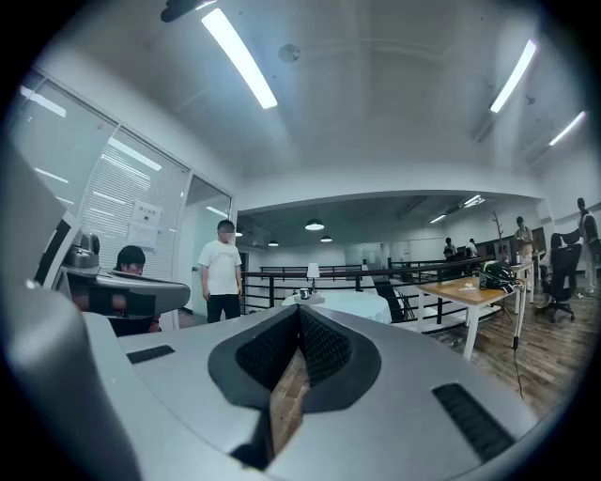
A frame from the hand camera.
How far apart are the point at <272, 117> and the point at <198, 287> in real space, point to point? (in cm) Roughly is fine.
346 cm
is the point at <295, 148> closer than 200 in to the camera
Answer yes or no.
yes
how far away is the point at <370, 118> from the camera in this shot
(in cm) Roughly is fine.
210 cm
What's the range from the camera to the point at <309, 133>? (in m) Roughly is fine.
2.49 m
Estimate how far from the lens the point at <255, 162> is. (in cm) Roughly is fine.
276 cm
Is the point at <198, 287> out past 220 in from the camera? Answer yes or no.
no
